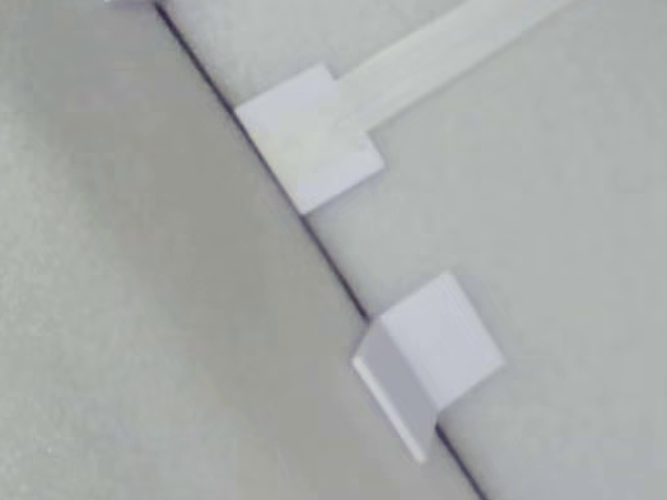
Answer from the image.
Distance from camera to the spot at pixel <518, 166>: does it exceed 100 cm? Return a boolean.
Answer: False
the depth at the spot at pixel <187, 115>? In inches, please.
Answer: ~20.8 in.
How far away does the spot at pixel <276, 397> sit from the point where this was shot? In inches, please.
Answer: ~19.2 in.
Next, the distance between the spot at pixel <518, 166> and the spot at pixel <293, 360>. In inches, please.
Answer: ~8.1 in.
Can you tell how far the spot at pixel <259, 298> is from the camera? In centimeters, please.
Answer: ~50.9 cm.
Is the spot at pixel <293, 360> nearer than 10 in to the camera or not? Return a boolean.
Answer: False
